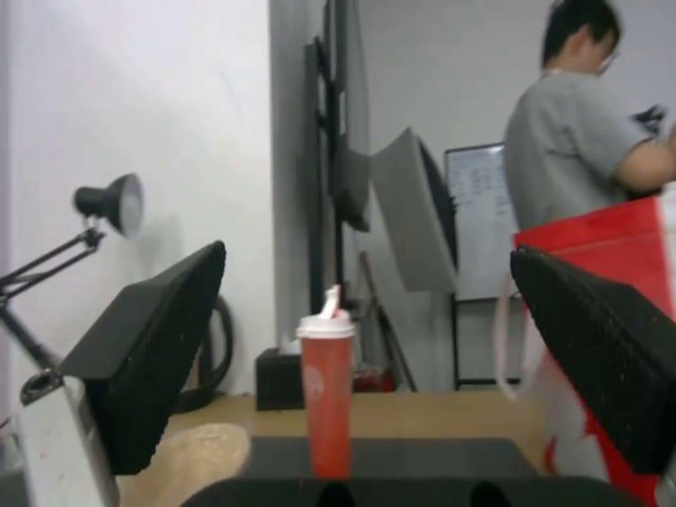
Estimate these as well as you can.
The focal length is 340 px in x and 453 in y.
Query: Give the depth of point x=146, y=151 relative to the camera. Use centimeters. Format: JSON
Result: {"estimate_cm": 101.6}
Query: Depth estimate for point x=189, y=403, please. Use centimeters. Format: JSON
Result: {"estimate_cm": 83.6}
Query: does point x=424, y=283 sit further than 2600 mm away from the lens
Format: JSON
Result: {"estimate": false}
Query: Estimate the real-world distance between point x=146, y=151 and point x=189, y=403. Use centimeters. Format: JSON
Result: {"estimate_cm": 57.5}
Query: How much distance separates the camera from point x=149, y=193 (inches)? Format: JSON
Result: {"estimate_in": 39.8}
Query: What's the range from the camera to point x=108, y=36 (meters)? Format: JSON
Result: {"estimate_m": 1.040}
